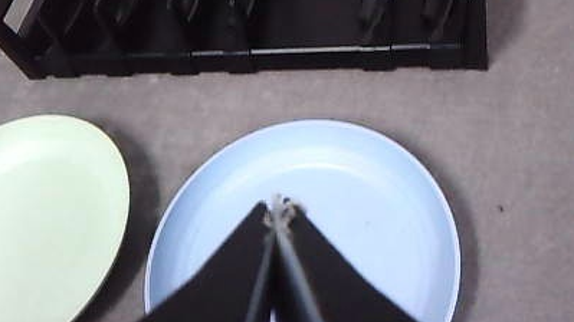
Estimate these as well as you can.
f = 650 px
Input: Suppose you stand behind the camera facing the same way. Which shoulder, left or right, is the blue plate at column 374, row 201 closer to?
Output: right
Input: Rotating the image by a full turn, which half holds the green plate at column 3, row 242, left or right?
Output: left
